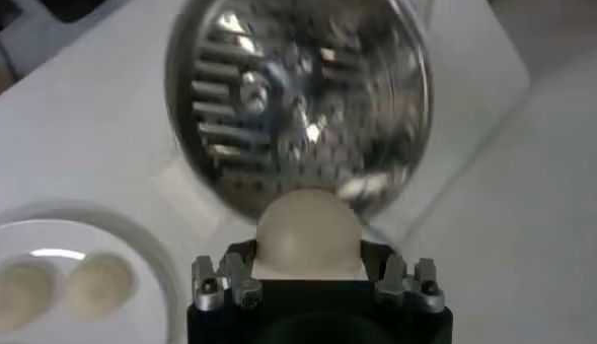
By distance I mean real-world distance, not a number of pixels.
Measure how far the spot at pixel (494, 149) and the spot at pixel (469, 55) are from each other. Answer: 19.8 cm or so.
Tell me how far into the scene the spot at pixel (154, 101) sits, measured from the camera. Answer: Roughly 48.3 cm from the viewpoint.
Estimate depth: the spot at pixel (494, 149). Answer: 68.8 cm.
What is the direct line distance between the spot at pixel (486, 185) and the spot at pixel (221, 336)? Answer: About 69.9 cm, straight-line.
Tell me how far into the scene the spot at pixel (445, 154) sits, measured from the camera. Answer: Roughly 65.1 cm from the viewpoint.
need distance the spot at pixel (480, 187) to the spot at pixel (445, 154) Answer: About 11.2 cm, straight-line.
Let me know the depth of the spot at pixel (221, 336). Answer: I'd say 12.4 cm.
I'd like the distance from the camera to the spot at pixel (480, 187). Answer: The depth is 68.1 cm.
